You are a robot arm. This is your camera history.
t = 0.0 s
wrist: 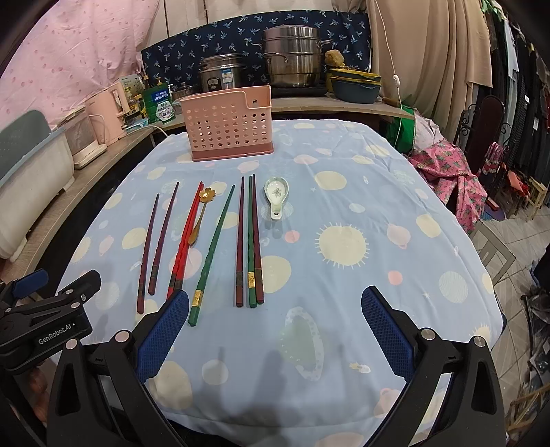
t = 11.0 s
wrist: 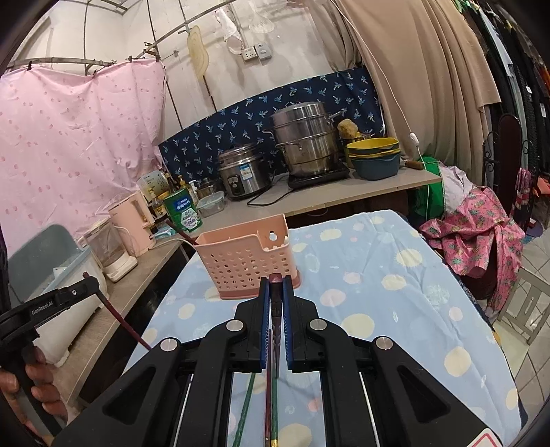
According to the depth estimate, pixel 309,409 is 20 centimetres from the camera.
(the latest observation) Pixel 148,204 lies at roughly 112 centimetres from the camera.
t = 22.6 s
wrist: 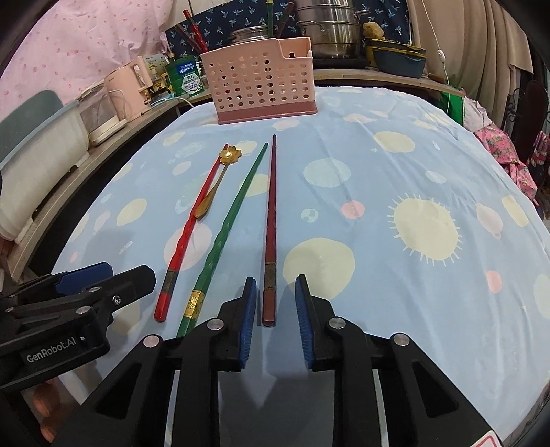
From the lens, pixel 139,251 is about 17 centimetres away.
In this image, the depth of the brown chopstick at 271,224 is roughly 16 centimetres.
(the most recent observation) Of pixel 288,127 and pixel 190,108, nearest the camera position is pixel 288,127.
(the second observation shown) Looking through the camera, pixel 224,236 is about 45 centimetres away.
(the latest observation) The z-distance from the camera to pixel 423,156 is 19 centimetres.
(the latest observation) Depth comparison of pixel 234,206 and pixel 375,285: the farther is pixel 234,206.
